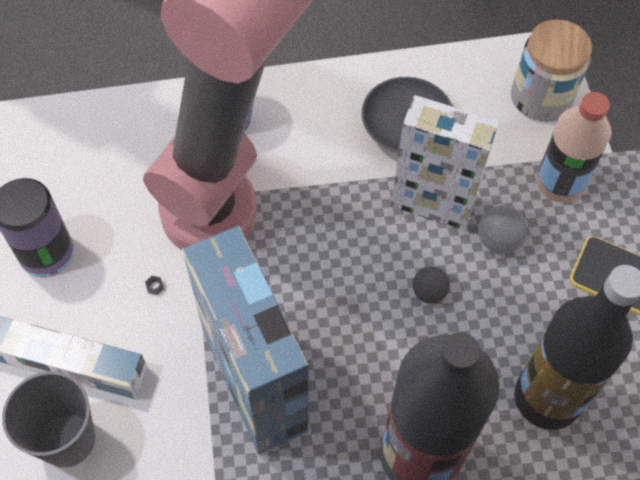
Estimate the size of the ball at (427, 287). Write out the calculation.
True size ≈ 4.1 cm
Opposite edges: (418, 298), (443, 272)
Size in the image = √((443 − 418)² + (298 − 272)²) = 36 px
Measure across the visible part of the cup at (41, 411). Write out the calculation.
True size ≈ 9.4 cm
Opposite edges: (8, 396), (94, 435)
Size in the image = √((94 − 8)² + (435 − 396)²) = 94 px
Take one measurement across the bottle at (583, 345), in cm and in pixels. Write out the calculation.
True size ≈ 7.2 cm
Opposite edges: (550, 323), (617, 368)
Size in the image = √((617 − 550)² + (368 − 323)²) = 81 px
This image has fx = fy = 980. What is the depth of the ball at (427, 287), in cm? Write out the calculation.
Distance from the camera = focal length × true size ÷ size in the image = 980 × 4.1 ÷ 36 = 111.6 cm
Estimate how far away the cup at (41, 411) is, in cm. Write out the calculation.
Distance from the camera = focal length × true size ÷ size in the image = 980 × 9.4 ÷ 94 = 98.0 cm
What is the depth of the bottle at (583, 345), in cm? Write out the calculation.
Distance from the camera = focal length × true size ÷ size in the image = 980 × 7.2 ÷ 81 = 87.1 cm
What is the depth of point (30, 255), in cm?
108.5
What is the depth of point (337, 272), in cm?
114.5
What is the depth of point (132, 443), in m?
1.05
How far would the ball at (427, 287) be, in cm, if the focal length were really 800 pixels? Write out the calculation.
Distance from the camera = focal length × true size ÷ size in the image = 800 × 4.1 ÷ 36 = 91.1 cm
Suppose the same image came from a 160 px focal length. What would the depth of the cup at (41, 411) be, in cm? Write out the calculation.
Distance from the camera = focal length × true size ÷ size in the image = 160 × 9.4 ÷ 94 = 16.0 cm
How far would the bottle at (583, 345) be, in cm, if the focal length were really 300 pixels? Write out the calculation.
Distance from the camera = focal length × true size ÷ size in the image = 300 × 7.2 ÷ 81 = 26.7 cm
